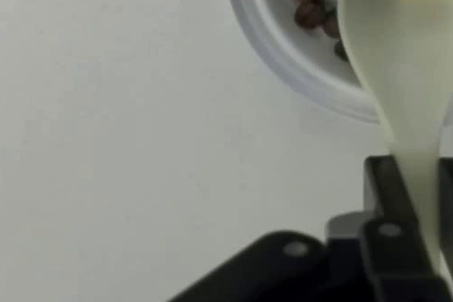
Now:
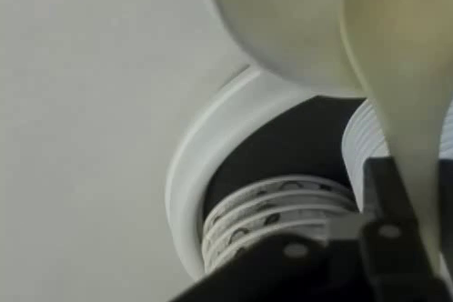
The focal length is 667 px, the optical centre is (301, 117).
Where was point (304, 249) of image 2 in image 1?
on the gripper
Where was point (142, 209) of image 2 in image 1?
out of view
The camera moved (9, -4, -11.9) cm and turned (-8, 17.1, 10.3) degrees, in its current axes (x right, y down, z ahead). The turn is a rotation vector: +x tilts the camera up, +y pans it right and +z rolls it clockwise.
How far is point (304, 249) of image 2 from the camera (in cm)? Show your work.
Match in image 1: it moves with the camera, so can't triangulate
Depth: about 11.8 cm
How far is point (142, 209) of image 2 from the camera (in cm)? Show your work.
Match in image 1: out of view, so can't triangulate
Depth: about 38.6 cm
